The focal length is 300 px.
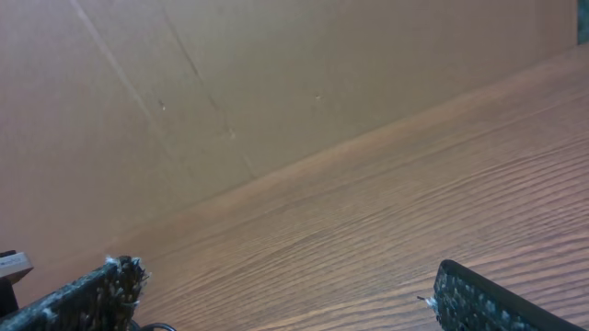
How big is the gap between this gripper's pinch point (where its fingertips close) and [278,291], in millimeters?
278

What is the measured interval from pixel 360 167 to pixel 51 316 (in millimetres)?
481

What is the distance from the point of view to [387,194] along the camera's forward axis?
41.5 centimetres

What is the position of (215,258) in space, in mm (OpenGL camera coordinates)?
(-119, -148, -466)

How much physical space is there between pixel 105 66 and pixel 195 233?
0.37 meters

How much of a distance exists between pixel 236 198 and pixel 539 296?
19.85 inches

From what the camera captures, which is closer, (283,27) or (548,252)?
(548,252)

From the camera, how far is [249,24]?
538mm

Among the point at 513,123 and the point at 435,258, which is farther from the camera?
the point at 513,123

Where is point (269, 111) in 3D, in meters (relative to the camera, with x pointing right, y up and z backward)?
(-0.046, 0.106, -0.603)

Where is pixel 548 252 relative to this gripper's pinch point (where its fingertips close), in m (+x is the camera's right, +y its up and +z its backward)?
(0.220, -0.041, -0.157)

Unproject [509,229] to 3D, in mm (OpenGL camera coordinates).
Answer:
(211, -63, -287)

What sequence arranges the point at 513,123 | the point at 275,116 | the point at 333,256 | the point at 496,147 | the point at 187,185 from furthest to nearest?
the point at 187,185 → the point at 275,116 → the point at 513,123 → the point at 496,147 → the point at 333,256

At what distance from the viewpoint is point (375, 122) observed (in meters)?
0.61

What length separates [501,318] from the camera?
2.61 inches

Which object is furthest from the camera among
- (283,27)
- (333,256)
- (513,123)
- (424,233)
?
(283,27)

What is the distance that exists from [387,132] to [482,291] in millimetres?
536

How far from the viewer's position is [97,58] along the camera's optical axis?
56.3 cm

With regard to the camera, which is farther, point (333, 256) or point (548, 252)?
point (333, 256)

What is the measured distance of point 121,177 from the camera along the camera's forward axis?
0.67 m

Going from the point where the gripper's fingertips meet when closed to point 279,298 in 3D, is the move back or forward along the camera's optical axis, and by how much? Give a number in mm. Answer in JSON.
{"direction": "forward", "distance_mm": 244}

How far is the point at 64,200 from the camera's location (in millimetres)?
692

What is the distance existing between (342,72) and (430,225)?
0.34 metres

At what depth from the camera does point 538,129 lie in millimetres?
396

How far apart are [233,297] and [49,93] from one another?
55.9 centimetres

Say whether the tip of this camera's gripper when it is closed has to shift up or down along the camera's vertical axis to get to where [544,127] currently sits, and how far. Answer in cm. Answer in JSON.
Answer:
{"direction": "up", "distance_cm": 8.4}

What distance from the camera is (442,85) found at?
0.58 m
